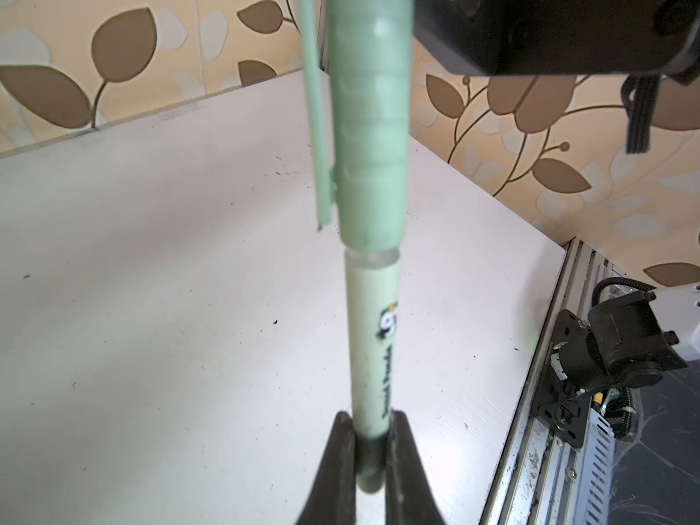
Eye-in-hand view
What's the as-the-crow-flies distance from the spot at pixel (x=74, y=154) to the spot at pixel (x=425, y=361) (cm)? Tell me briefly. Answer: Somewhere around 54.9 cm.
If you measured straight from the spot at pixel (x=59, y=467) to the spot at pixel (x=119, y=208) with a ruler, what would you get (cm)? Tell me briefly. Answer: Straight line: 27.2 cm.
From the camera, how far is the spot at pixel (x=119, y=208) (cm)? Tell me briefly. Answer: Looks like 40.3 cm.
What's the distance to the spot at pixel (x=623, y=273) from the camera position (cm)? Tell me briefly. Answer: About 56.3 cm from the camera.
